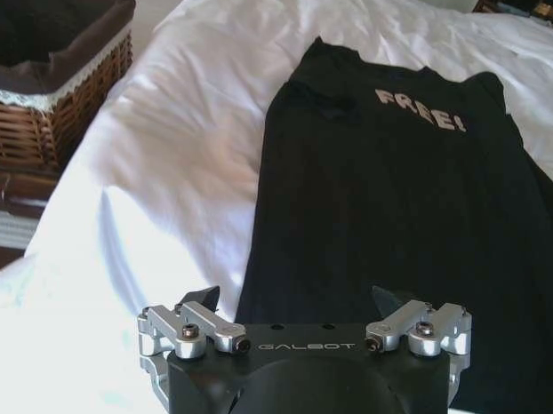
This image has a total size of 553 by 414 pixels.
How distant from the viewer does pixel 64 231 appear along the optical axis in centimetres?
24.2

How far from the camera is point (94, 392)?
0.705 feet

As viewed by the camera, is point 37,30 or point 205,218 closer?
point 205,218

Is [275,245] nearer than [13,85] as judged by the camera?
Yes

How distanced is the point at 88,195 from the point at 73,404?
138 mm

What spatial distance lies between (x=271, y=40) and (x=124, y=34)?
10.61 inches

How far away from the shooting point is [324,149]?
0.443 meters

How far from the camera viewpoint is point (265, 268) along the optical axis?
29.3cm

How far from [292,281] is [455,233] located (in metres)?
0.216

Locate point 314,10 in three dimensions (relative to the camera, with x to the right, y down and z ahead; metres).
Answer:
(0.096, -0.498, 0.890)

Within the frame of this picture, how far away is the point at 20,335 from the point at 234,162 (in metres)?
0.247

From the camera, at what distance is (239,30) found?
0.648m

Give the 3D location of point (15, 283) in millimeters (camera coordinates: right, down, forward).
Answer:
(-166, 49, 221)

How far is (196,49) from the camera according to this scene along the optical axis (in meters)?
0.488

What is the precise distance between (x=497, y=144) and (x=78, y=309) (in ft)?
2.082

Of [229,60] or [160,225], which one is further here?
[229,60]

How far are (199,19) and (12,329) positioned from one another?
0.553m

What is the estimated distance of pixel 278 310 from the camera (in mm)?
277

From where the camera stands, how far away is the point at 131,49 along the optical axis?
60.3 centimetres

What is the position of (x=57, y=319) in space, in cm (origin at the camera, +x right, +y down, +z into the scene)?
(-13.6, 7.0, 21.4)

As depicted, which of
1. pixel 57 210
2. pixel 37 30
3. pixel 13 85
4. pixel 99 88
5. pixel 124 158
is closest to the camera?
pixel 57 210

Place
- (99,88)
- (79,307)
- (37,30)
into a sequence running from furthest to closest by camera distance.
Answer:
(37,30), (99,88), (79,307)

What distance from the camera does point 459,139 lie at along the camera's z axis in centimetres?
57.5
